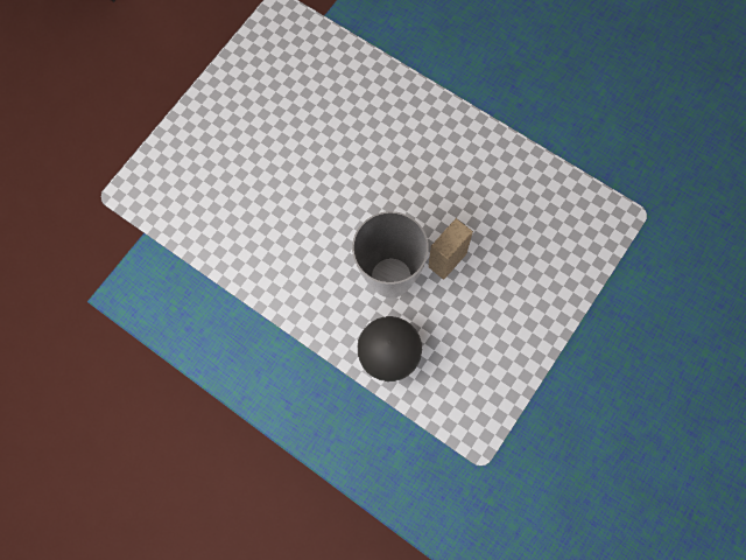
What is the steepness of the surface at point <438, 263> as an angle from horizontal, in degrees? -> 90
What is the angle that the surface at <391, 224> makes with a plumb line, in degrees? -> 6
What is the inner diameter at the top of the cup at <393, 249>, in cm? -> 7.4
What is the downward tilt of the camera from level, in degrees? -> 74
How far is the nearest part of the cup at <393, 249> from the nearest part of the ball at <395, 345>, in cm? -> 2.4
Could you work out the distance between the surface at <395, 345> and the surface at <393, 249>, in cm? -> 12.8
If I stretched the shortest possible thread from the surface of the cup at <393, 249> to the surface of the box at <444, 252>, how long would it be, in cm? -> 0.8
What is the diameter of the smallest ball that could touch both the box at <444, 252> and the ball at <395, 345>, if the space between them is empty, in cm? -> 7.2
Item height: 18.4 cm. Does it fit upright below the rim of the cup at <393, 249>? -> no
